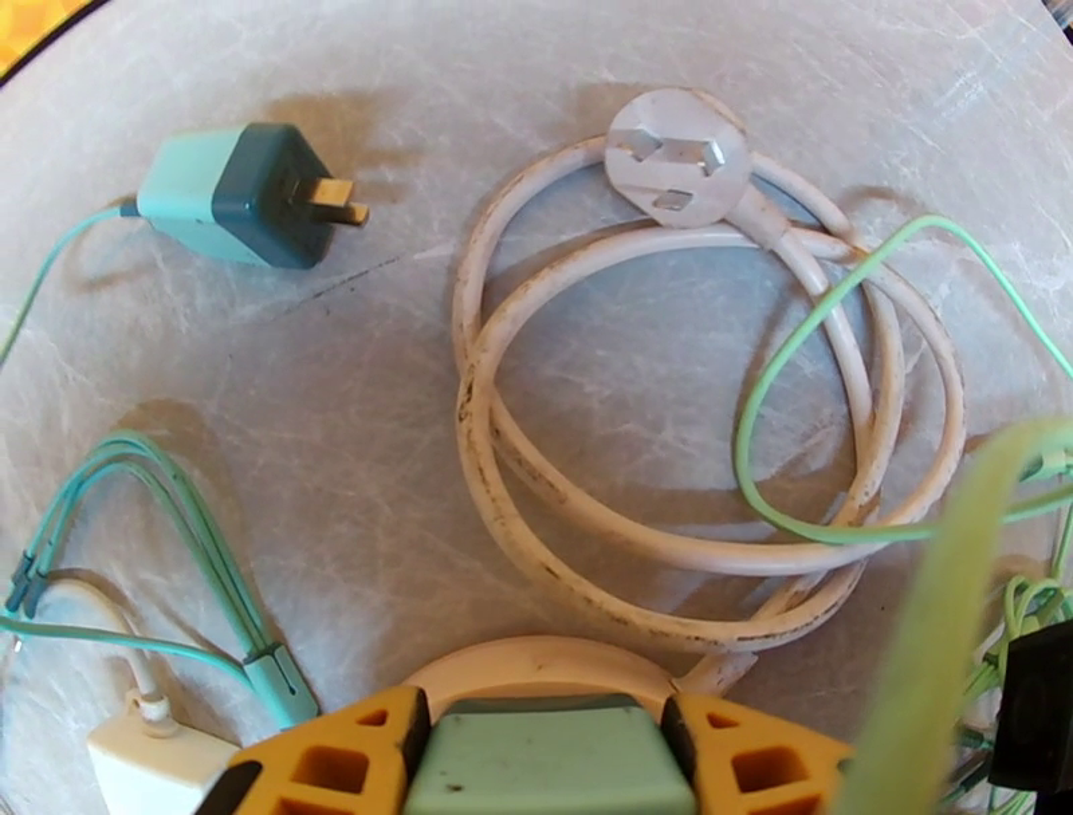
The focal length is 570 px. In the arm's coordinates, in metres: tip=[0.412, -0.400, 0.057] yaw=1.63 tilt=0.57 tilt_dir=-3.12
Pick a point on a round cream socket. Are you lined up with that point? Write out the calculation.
Round cream socket: pixel (537, 661)
Spot straight below the gripper: (555, 706)
Gap right in the picture ~ -0.002 m
Gap up in the picture ~ -0.002 m
Picture right, in the arm's axes = (cos(yaw), sin(yaw)) = (cos(1.63), sin(1.63)) = (-0.059, 0.998)
Picture up, in the arm's axes = (-sin(yaw), cos(yaw)) = (-0.998, -0.059)
Move = gap right * picture right + gap up * picture up = -0.002 * (-0.059, 0.998) + (-0.002) * (-0.998, -0.059) = (0.002, -0.002) m
Goal = tip + move = (0.412, -0.400) + (0.002, -0.002) = (0.414, -0.402) m
Length of the move = sqrt(0.002**2 + (-0.002)**2) = 0.003 m
Lined up (within 0.02 m)? 0.003 < 0.02, so yes
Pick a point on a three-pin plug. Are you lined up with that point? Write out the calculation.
Three-pin plug: pixel (665, 164)
Spot straight below the gripper: (555, 706)
Gap right in the picture ~ 0.026 m
Gap up in the picture ~ 0.111 m
Picture right, in the arm's axes = (cos(yaw), sin(yaw)) = (cos(1.63), sin(1.63)) = (-0.059, 0.998)
Picture up, in the arm's axes = (-sin(yaw), cos(yaw)) = (-0.998, -0.059)
Move = gap right * picture right + gap up * picture up = 0.026 * (-0.059, 0.998) + 0.111 * (-0.998, -0.059) = (-0.112, 0.019) m
Goal = tip + move = (0.412, -0.400) + (-0.112, 0.019) = (0.300, -0.381) m
Length of the move = sqrt((-0.112)**2 + 0.019**2) = 0.114 m
Lined up (within 0.02 m)? 0.114 >= 0.02, so no
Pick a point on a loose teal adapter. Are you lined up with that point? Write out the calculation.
Loose teal adapter: pixel (248, 193)
Spot straight below the gripper: (555, 706)
Gap right in the picture ~ -0.066 m
Gap up in the picture ~ 0.100 m
Picture right, in the arm's axes = (cos(yaw), sin(yaw)) = (cos(1.63), sin(1.63)) = (-0.059, 0.998)
Picture up, in the arm's axes = (-sin(yaw), cos(yaw)) = (-0.998, -0.059)
Move = gap right * picture right + gap up * picture up = -0.066 * (-0.059, 0.998) + 0.100 * (-0.998, -0.059) = (-0.096, -0.072) m
Goal = tip + move = (0.412, -0.400) + (-0.096, -0.072) = (0.316, -0.472) m
Length of the move = sqrt((-0.096)**2 + (-0.072)**2) = 0.120 m
Lined up (within 0.02 m)? 0.120 >= 0.02, so no
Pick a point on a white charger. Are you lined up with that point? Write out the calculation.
White charger: pixel (133, 763)
Spot straight below the gripper: (555, 706)
Gap right in the picture ~ -0.117 m
Gap up in the picture ~ -0.044 m
Picture right, in the arm's axes = (cos(yaw), sin(yaw)) = (cos(1.63), sin(1.63)) = (-0.059, 0.998)
Picture up, in the arm's axes = (-sin(yaw), cos(yaw)) = (-0.998, -0.059)
Move = gap right * picture right + gap up * picture up = -0.117 * (-0.059, 0.998) + (-0.044) * (-0.998, -0.059) = (0.051, -0.114) m
Goal = tip + move = (0.412, -0.400) + (0.051, -0.114) = (0.463, -0.514) m
Length of the move = sqrt(0.051**2 + (-0.114)**2) = 0.125 m
Lined up (within 0.02 m)? 0.125 >= 0.02, so no
